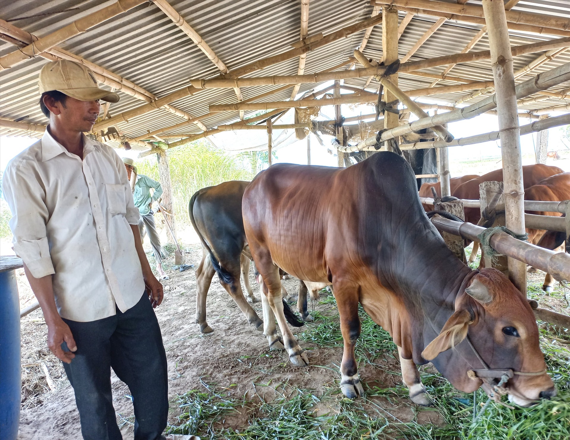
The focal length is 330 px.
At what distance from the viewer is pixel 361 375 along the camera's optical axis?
268cm

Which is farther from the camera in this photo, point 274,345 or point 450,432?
point 274,345

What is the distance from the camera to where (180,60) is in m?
4.47

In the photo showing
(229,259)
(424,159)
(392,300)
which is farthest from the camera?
(424,159)

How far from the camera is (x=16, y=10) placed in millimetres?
2602

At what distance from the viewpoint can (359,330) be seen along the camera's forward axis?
2.48 metres

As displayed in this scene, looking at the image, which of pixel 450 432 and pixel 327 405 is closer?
pixel 450 432

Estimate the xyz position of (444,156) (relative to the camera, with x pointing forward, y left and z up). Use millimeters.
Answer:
(3035, -1456, 582)

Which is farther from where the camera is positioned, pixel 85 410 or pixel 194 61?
pixel 194 61

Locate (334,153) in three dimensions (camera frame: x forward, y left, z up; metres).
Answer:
(9.54, -1.42, 1.92)

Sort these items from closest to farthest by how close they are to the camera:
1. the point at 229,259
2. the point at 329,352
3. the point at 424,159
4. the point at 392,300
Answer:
the point at 392,300, the point at 329,352, the point at 229,259, the point at 424,159

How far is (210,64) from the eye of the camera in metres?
4.90

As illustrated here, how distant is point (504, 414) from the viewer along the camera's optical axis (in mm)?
1616

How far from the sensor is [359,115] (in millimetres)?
8016

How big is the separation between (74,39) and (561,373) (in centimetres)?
469

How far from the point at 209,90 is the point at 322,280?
15.6 ft

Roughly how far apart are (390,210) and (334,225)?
1.47 feet

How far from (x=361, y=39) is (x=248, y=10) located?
3.73 meters

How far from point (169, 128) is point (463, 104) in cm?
750

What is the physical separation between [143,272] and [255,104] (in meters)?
4.42

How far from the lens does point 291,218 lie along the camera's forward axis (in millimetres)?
2961

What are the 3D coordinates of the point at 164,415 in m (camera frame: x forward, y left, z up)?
(1.98, 0.72, -1.17)

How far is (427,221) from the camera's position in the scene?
2117 mm
